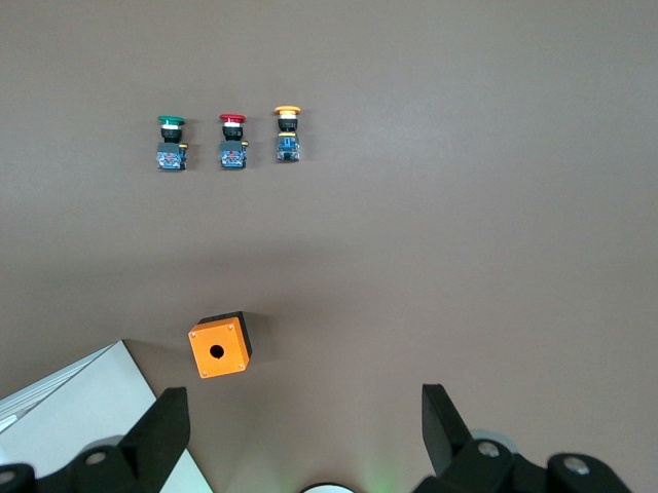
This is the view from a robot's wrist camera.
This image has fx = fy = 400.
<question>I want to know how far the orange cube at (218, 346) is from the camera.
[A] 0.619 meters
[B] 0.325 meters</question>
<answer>[A] 0.619 meters</answer>
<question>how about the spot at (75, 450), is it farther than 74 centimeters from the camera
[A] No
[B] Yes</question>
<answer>[A] No</answer>
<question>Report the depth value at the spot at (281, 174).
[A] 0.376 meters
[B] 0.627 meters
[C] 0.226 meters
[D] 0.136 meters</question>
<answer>[B] 0.627 meters</answer>
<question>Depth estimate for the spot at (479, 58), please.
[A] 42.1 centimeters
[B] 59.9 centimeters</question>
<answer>[B] 59.9 centimeters</answer>
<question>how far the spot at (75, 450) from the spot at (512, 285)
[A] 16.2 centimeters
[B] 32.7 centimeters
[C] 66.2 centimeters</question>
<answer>[C] 66.2 centimeters</answer>
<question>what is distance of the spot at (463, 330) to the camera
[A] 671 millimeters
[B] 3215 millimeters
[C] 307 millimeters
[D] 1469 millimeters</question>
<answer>[A] 671 millimeters</answer>
